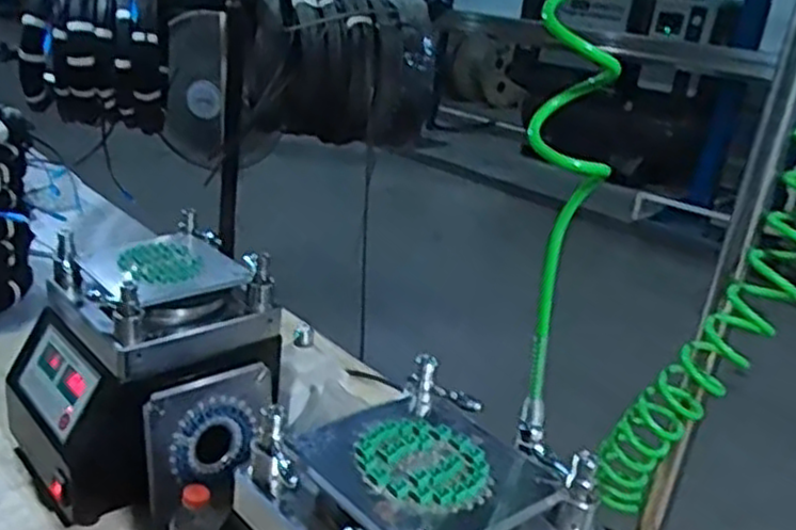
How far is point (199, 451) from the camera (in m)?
0.943
